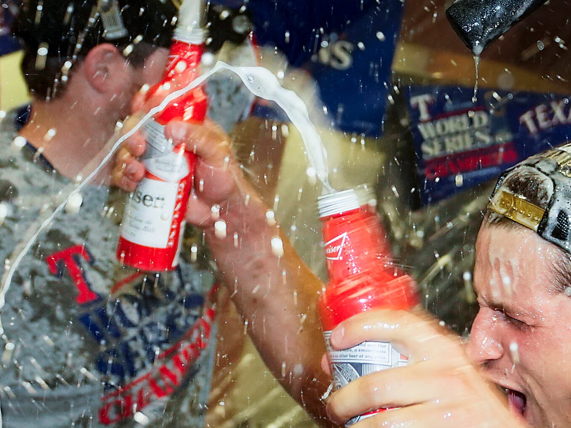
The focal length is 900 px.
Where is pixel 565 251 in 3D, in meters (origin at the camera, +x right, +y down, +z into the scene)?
(0.46, 0.06, 1.51)

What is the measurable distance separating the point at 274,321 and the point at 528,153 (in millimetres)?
2475

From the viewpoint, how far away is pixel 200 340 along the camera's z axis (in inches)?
82.7

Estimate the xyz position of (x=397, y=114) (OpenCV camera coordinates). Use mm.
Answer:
(500, -447, 4035)

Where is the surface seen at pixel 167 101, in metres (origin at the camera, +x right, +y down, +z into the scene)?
(-0.22, -0.21, 1.63)

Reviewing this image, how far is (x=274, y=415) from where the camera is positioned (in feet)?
12.1

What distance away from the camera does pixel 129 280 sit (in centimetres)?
202

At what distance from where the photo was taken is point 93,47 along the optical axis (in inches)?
83.8

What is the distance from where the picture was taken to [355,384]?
3.55 feet

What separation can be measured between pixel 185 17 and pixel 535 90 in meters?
2.93

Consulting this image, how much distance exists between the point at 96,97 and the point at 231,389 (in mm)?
1714

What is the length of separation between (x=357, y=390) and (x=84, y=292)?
1.04m

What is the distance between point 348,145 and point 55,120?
2.03m

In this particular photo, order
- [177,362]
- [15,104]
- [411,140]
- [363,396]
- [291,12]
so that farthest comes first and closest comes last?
[411,140] > [15,104] > [291,12] > [177,362] > [363,396]

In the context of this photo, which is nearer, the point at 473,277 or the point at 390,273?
the point at 390,273

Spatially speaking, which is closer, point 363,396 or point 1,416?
point 363,396

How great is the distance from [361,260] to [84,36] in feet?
4.20

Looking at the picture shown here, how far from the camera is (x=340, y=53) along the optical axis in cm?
383

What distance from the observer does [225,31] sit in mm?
2364

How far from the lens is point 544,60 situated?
4.30 m

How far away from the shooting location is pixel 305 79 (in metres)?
3.69

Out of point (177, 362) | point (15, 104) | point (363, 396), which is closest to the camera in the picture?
point (363, 396)

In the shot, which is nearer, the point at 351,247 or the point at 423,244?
the point at 351,247
